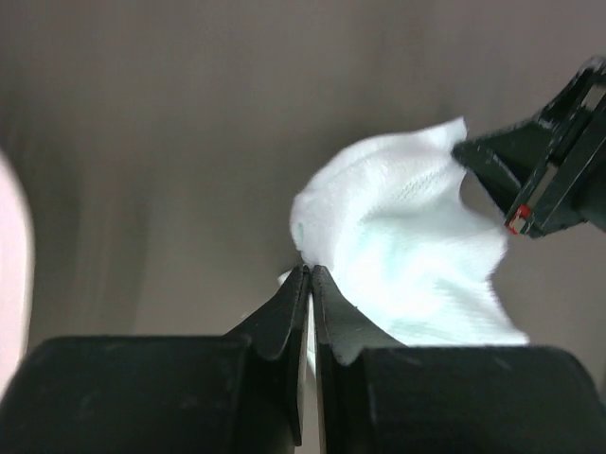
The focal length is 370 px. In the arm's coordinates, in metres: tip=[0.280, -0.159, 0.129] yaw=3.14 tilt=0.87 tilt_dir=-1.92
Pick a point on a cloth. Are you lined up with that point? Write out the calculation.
Cloth: at (382, 217)
Going straight down, the gripper lands at: (250, 244)
Gap right in the image ≈ 0.093 m
Gap up in the image ≈ 0.017 m
Image right, in the arm's axes = (cos(yaw), sin(yaw)) = (cos(3.14), sin(3.14)) = (-1.000, 0.002)
Image up, in the arm's axes = (-sin(yaw), cos(yaw)) = (-0.002, -1.000)
Move = gap right × image right + gap up × image up = 0.093 × (-1.000, 0.002) + 0.017 × (-0.002, -1.000) = (-0.093, -0.017) m
Goal = tip + move = (0.280, -0.159) + (-0.093, -0.017) = (0.187, -0.176) m
Length of the move = √((-0.093)² + (-0.017)²) = 0.095 m
Lined up (within 0.02 m)? 0.095 ≥ 0.02, so no
